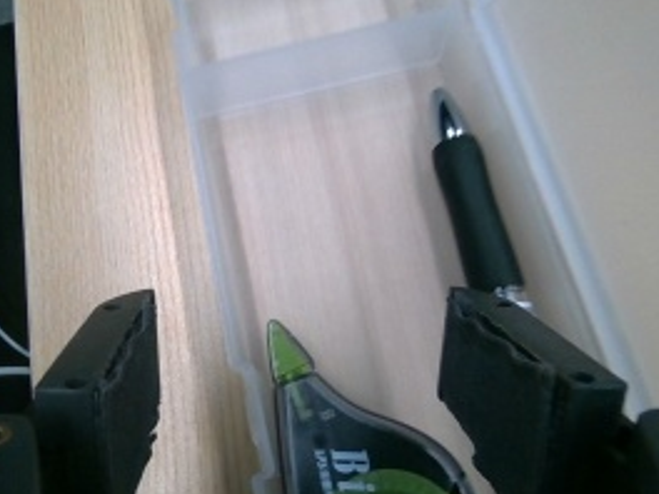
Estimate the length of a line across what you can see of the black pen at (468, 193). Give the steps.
True span ≈ 1.0 cm
Opposite edges: (445, 201), (490, 187)
Span in the image = √((490 − 445)² + (201 − 187)²) = 47 px
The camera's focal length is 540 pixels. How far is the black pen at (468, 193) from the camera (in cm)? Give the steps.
Distance from the camera = focal length × true span / span in the image = 540 × 1.0 / 47 = 11.5 cm
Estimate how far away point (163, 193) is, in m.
0.15
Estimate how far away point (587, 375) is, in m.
0.07
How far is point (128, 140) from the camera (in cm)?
15.1
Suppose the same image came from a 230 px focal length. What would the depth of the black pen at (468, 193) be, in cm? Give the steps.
Distance from the camera = focal length × true span / span in the image = 230 × 1.0 / 47 = 4.9 cm
